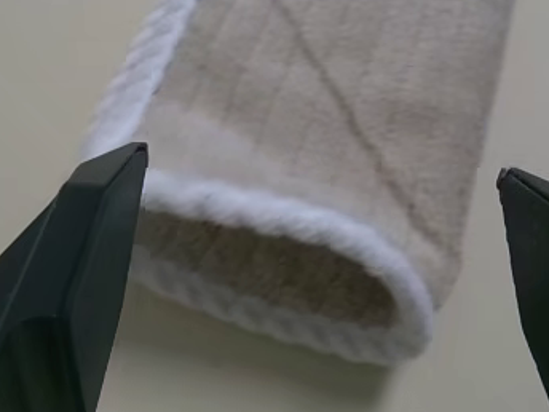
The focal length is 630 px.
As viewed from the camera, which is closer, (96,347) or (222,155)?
(96,347)

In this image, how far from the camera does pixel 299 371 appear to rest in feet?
0.629

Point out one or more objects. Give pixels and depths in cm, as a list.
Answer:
- towel [355, 79]: 20.3 cm

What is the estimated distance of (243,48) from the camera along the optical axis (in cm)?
20.7

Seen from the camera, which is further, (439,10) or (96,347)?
(439,10)

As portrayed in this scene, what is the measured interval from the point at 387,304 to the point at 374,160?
4.5 cm

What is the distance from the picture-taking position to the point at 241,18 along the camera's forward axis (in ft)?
0.692

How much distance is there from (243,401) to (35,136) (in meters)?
0.110

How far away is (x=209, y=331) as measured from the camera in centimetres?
19.9

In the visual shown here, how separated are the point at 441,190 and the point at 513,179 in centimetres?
6.5

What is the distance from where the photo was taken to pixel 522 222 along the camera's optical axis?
116 mm

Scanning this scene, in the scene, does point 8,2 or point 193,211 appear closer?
point 193,211

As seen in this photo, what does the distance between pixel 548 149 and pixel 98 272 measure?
0.168 m

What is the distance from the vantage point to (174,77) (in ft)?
0.660

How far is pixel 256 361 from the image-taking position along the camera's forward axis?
0.194 metres

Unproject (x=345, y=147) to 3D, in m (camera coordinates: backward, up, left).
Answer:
(-0.192, 0.018, -0.022)

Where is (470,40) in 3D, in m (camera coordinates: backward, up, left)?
(-0.212, 0.057, -0.067)

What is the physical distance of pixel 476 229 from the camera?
203mm
